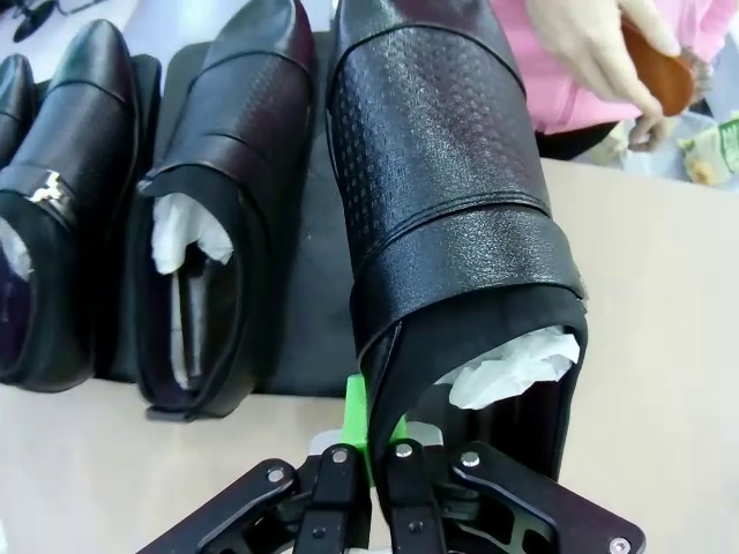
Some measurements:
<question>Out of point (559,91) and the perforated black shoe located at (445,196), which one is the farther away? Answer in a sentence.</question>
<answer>Of point (559,91) and the perforated black shoe located at (445,196), the one sitting further away is point (559,91).</answer>
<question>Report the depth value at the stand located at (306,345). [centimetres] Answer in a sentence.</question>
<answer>The stand located at (306,345) has a depth from the camera of 27.0 centimetres.</answer>
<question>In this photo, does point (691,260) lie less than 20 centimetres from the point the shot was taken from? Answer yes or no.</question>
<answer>no</answer>
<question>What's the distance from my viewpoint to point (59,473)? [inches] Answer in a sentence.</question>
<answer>Point (59,473) appears at a camera distance of 12.0 inches.</answer>
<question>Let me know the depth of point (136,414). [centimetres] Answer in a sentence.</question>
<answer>The depth of point (136,414) is 32.1 centimetres.</answer>
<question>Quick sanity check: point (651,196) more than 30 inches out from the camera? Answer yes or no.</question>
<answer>no</answer>
